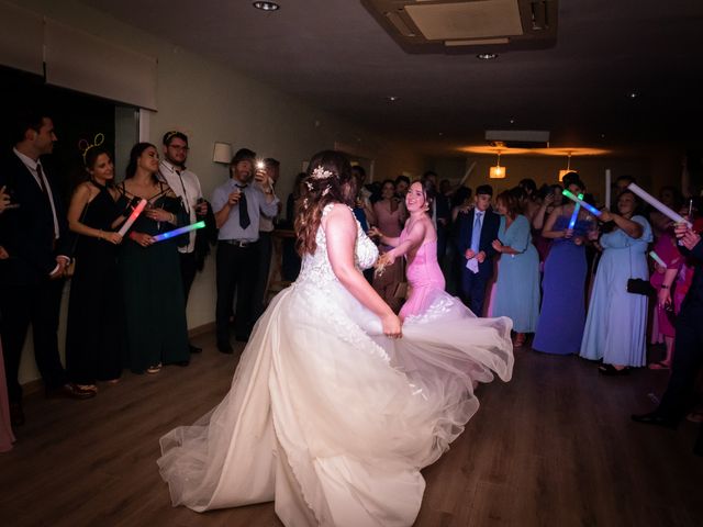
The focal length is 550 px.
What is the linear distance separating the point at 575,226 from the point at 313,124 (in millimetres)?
4254

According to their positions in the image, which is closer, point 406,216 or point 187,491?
point 187,491

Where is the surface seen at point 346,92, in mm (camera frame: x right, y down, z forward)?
(-62, -2159, 6961)

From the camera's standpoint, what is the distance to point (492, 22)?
10.3 feet

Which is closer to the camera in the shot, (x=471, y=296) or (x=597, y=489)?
(x=597, y=489)

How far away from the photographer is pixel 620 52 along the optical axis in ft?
14.9

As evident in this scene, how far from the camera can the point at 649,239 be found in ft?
15.4

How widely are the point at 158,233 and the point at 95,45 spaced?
4.69ft

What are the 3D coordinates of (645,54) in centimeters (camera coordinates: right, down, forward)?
(245, -174, 459)

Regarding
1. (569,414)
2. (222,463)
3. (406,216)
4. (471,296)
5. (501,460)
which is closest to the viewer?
(222,463)

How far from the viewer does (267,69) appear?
228 inches

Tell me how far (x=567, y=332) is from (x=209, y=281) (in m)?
3.68

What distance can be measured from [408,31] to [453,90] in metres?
3.40

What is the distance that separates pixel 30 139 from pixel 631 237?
4548 millimetres

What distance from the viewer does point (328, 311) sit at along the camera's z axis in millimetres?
2463

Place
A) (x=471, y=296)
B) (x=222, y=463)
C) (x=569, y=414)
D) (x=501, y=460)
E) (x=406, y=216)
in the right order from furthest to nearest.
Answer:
(x=406, y=216), (x=471, y=296), (x=569, y=414), (x=501, y=460), (x=222, y=463)

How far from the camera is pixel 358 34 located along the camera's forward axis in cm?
438

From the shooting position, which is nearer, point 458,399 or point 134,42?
point 458,399

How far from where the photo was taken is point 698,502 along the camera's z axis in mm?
2771

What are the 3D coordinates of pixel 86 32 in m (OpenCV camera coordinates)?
(-1.89, -1.65, 3.93)

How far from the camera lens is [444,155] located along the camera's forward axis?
16.2m

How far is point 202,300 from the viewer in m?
5.61

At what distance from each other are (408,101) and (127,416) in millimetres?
5554
